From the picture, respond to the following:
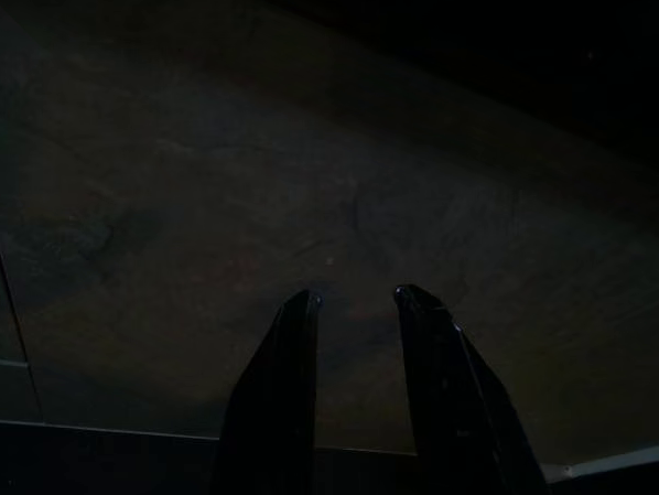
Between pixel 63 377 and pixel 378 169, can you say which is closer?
pixel 378 169

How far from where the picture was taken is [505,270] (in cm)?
33.3

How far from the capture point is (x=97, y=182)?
25.3cm

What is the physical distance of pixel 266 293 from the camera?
34.2 centimetres

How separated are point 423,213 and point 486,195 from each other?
0.129ft

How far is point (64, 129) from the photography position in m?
0.22

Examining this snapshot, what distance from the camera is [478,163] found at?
9.69 inches

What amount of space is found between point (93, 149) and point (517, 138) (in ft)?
0.75

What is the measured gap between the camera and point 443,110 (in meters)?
0.22

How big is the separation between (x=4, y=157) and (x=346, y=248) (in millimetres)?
207

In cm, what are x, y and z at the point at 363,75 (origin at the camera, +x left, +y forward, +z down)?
(-1.6, 20.4, -8.1)

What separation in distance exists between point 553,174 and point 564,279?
0.417 feet

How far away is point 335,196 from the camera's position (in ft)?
0.87

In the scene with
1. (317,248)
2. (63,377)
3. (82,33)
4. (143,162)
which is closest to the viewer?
(82,33)

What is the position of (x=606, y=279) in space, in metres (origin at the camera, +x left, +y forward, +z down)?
(-0.223, 0.349, 0.026)

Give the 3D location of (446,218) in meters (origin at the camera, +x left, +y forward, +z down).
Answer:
(-0.077, 0.283, -0.019)

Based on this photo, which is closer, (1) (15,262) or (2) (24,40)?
(2) (24,40)

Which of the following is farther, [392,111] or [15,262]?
[15,262]

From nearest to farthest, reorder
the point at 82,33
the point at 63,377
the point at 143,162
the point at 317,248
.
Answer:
1. the point at 82,33
2. the point at 143,162
3. the point at 317,248
4. the point at 63,377

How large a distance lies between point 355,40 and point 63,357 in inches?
16.35

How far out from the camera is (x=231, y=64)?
19.9cm

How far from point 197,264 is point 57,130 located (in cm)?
12.2

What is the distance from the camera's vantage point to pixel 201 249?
0.985ft
